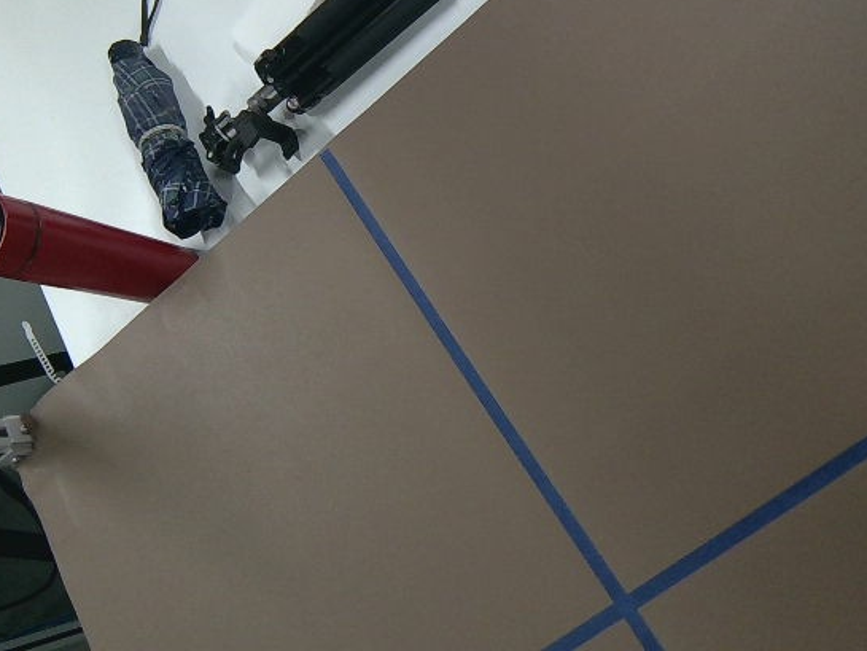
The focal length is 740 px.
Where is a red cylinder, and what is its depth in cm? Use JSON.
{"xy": [10, 237], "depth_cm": 56.4}
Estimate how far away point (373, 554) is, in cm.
53.4
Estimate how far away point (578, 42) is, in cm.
53.9
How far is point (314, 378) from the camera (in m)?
0.577
